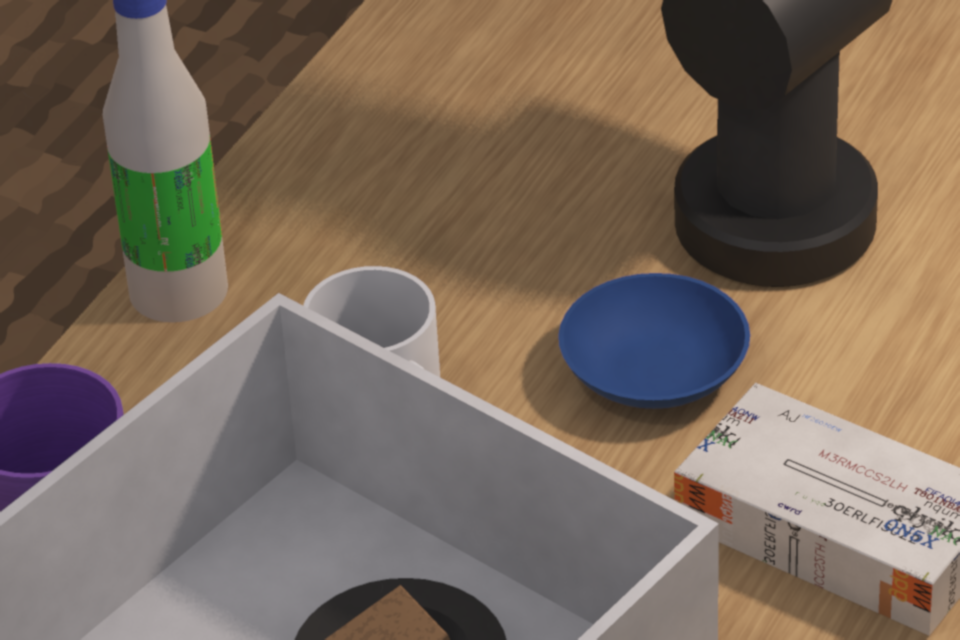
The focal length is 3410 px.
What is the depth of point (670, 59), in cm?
222.2
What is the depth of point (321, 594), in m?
1.867
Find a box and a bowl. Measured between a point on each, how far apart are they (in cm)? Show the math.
Box: pixel (831, 505), depth ≈ 184.8 cm
Bowl: pixel (654, 339), depth ≈ 201.1 cm
Offset across the image ≈ 12.5 cm
Depth offset = 201.1 − 184.8 = 16.3 cm
Total distance = √(offset across the image² + depth offset²) = √(12.5² + 16.3²) = 20.5 cm
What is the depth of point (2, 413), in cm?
187.1
